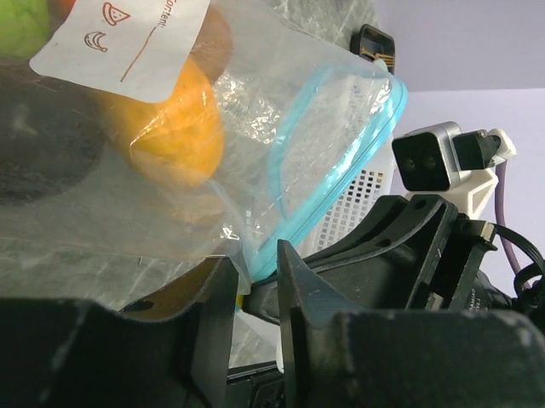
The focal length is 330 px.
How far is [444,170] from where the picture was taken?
212 mm

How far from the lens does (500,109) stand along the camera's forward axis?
78.0 cm

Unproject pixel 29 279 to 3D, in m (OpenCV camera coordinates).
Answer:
(-0.159, 0.048, 0.216)

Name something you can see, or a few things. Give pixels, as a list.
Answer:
- orange (175, 127)

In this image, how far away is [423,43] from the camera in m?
0.743

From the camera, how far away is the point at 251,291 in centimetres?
16.3

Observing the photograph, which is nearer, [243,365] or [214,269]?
[214,269]

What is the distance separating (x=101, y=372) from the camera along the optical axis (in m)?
0.042

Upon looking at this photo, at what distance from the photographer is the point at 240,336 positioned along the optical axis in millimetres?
434

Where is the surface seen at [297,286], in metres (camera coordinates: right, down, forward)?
(0.007, 0.022, 0.090)

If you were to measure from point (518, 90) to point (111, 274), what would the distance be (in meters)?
0.930

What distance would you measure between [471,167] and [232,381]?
1.246 ft

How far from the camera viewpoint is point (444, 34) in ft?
2.300

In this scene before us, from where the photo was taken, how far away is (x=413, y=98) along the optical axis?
2.940ft

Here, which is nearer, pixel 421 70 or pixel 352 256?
pixel 352 256

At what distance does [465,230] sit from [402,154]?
0.256 ft

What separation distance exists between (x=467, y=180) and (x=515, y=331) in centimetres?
20.9

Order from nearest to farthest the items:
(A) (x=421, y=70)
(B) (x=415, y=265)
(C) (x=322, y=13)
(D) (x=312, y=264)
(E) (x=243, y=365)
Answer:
(D) (x=312, y=264) → (B) (x=415, y=265) → (E) (x=243, y=365) → (C) (x=322, y=13) → (A) (x=421, y=70)
